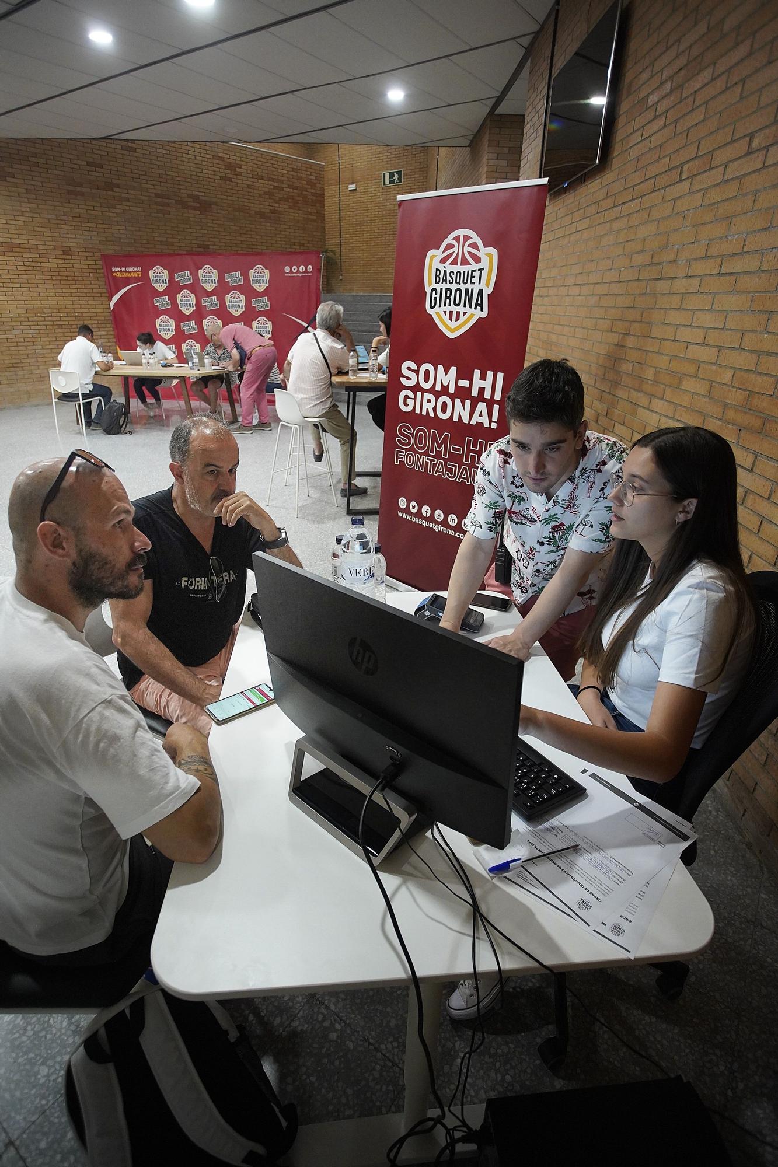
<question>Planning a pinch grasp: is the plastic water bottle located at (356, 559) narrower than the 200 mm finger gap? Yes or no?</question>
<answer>Yes.</answer>
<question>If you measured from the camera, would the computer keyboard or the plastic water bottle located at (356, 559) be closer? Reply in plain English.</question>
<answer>Looking at the computer keyboard and the plastic water bottle located at (356, 559), what sits nearer the lens is the computer keyboard.</answer>
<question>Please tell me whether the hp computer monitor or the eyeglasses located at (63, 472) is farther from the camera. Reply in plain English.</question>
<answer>As for the hp computer monitor and the eyeglasses located at (63, 472), the farther away is the eyeglasses.</answer>
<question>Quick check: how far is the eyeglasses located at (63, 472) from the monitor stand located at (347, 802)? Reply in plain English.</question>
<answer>The 3D distance between the eyeglasses located at (63, 472) and the monitor stand located at (347, 802) comes to 698 mm.</answer>
